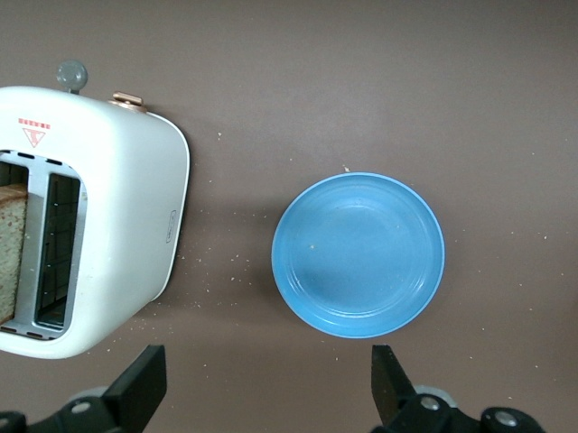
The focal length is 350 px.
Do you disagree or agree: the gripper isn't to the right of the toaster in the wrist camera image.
Disagree.
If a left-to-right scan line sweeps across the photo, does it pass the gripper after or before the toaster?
After.
